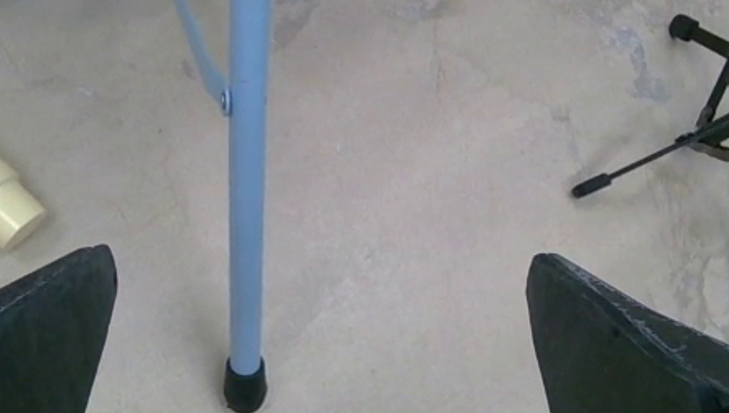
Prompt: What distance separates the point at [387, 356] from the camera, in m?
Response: 0.366 meters

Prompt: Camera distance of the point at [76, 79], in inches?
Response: 14.0 inches

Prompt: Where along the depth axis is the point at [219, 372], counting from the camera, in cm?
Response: 33.8 centimeters

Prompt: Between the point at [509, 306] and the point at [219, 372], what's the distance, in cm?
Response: 15.9 centimeters

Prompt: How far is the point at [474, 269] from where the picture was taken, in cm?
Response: 39.6 centimeters

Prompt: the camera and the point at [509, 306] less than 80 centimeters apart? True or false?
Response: True

